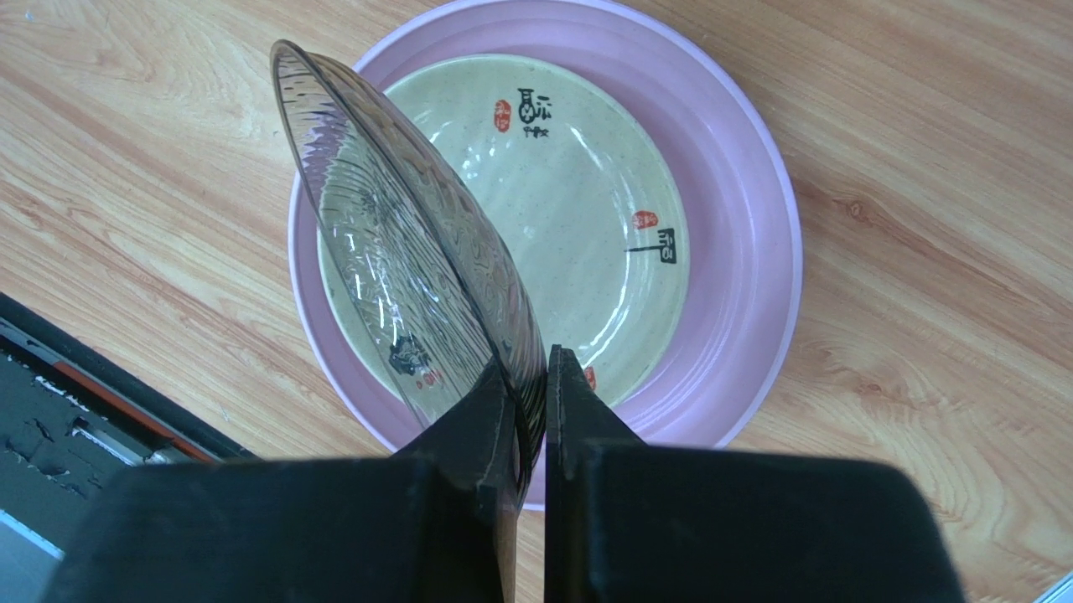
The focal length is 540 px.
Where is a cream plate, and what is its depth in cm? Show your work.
Pixel: (592, 189)
Edge pixels: (479, 55), (666, 348)
Apparent size = sqrt((666 - 479)**2 + (348 - 55)**2) = 348 px
Actual size ~ 13.0 cm
Distance from the camera = focal length * actual size / apparent size = 540 * 13.0 / 348 = 20.2 cm
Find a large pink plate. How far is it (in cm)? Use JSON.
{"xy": [743, 252], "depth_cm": 19.7}
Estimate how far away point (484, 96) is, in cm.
20.6
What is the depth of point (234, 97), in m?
0.246
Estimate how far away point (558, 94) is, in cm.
19.7
